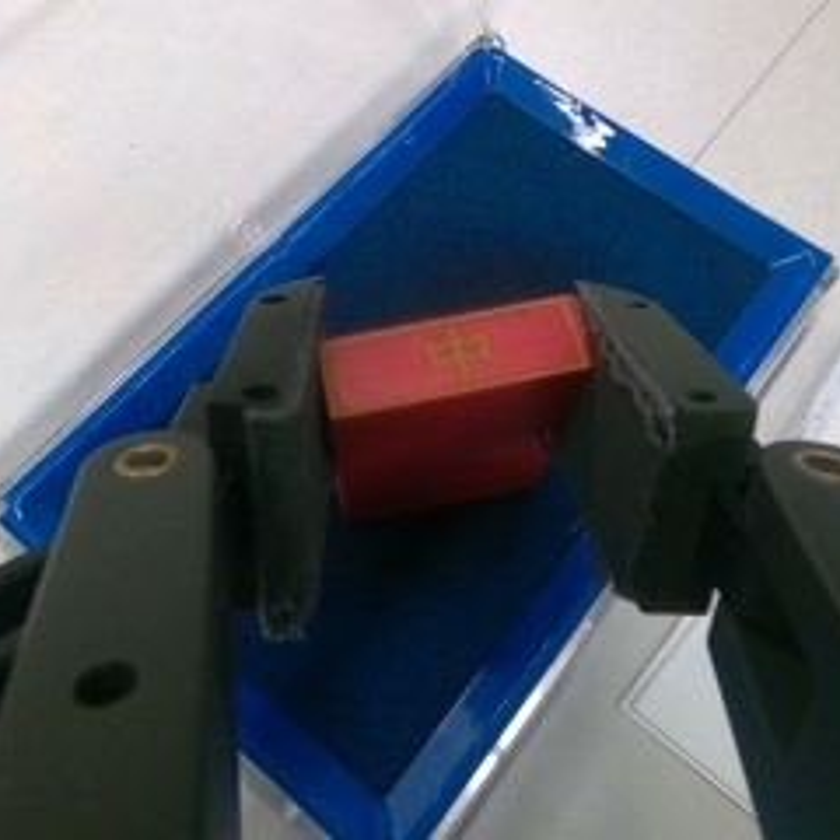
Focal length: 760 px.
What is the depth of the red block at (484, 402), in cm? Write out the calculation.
Physical size ≈ 3.0 cm
Endpoints: (331, 431), (585, 384)
Apparent size = √((585 - 331)² + (431 - 384)²) = 258 px
Distance from the camera = focal length · physical size / apparent size = 760 · 3.0 / 258 = 8.8 cm
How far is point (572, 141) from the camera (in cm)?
15.3
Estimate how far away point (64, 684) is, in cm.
4.9
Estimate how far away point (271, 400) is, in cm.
7.5
